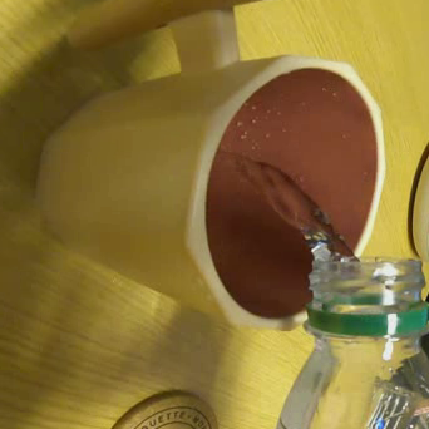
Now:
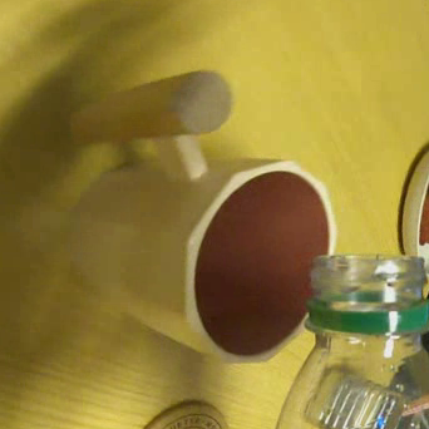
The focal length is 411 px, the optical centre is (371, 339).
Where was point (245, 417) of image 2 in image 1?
[239, 413]
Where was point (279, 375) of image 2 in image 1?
[280, 367]
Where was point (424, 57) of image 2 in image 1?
out of view
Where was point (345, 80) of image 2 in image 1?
[369, 49]
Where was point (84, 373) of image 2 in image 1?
[49, 351]
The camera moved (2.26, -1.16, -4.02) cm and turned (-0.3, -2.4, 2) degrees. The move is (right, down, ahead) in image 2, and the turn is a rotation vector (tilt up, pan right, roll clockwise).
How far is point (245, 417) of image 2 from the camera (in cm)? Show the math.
Match in image 1: (239, 413)
Lens distortion: too large to triangulate
Estimated depth ≈ 33.1 cm
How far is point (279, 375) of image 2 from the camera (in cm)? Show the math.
Match in image 1: (280, 367)
Lens distortion: too large to triangulate
Estimated depth ≈ 36.4 cm
